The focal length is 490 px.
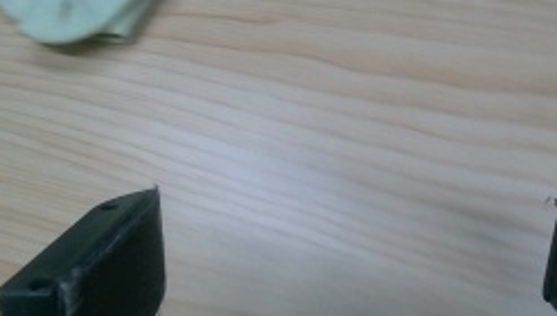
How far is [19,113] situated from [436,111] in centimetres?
15.7

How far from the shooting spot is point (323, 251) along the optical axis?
0.140 meters

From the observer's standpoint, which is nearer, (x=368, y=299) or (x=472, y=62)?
(x=368, y=299)

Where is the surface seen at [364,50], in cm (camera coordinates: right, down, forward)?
(3.1, -3.9, 18.0)

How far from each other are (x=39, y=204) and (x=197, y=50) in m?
0.081

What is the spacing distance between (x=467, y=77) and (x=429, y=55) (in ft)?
0.054

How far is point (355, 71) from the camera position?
0.176 meters

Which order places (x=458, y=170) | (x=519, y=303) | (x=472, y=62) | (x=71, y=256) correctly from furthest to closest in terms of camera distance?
(x=472, y=62) → (x=458, y=170) → (x=519, y=303) → (x=71, y=256)

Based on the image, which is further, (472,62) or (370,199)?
(472,62)

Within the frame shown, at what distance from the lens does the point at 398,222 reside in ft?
0.461

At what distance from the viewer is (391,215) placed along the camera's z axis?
142mm

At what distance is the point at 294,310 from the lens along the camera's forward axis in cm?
13.2

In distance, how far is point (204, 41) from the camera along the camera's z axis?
19.9 cm

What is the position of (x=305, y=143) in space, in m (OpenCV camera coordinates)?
(0.009, -0.005, 0.163)

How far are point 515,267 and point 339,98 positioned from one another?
7.9 cm

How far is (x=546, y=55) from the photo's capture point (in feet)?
0.539

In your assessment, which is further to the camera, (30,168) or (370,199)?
(30,168)

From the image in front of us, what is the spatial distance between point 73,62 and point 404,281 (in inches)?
6.26

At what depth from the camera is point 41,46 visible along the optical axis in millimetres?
218

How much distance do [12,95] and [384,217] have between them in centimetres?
15.7

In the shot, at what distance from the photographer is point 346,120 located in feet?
0.540

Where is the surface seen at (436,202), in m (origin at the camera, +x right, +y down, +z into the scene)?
(0.047, 0.013, 0.142)

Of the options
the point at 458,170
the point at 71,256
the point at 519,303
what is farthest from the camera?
the point at 458,170
